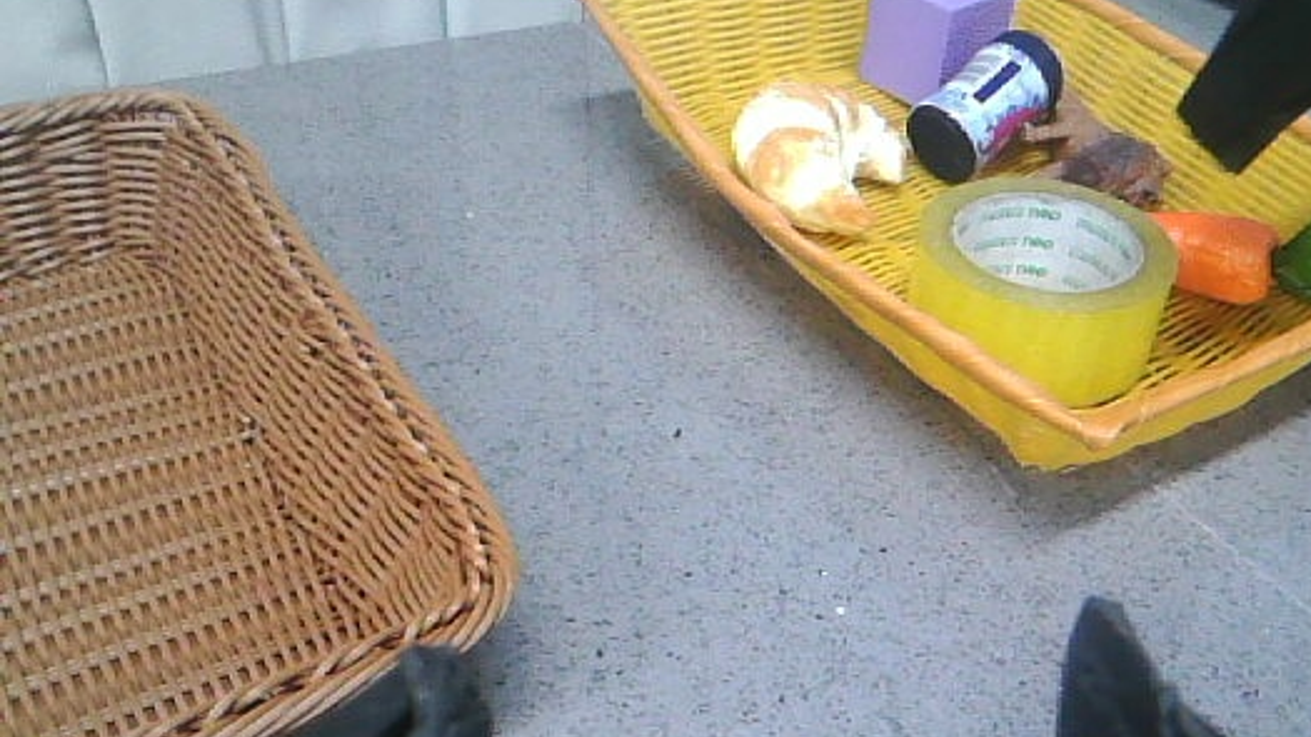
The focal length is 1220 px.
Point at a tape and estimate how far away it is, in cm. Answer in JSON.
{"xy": [1062, 321], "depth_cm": 48.3}
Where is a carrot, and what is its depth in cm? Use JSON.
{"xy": [1224, 248], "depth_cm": 56.9}
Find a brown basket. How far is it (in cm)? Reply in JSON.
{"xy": [240, 510], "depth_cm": 41.4}
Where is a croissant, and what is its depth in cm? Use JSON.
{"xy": [802, 136], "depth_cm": 57.9}
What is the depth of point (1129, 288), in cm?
49.7
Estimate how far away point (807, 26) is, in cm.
70.6
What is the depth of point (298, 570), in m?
0.398
